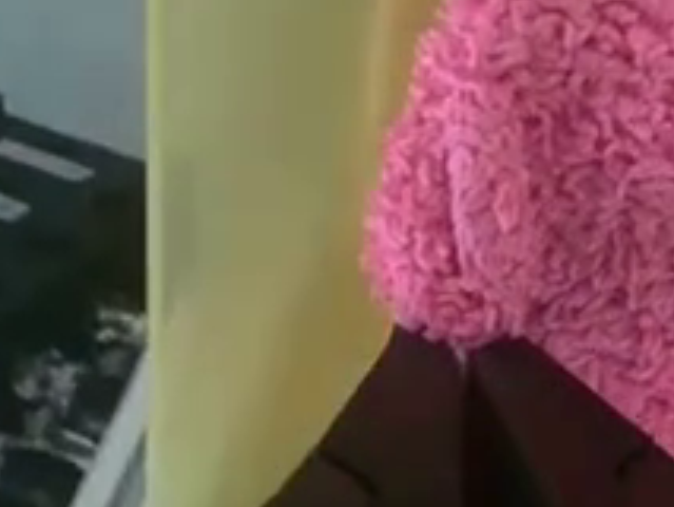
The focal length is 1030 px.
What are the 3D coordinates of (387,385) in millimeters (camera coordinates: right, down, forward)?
(4, 11, 88)

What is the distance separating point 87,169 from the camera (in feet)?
1.366

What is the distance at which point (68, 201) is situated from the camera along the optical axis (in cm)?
39.1

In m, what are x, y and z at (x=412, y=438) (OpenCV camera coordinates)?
(0.006, 0.014, 0.078)

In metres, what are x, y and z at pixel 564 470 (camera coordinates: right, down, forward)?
(0.016, 0.015, 0.072)

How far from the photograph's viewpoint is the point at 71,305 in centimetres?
35.4

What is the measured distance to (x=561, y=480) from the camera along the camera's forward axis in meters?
0.071

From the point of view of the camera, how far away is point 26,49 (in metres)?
1.182

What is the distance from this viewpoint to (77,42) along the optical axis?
1.155m

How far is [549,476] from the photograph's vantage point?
7.1 centimetres

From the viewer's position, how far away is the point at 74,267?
36.0 cm

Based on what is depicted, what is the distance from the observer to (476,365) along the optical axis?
0.094m
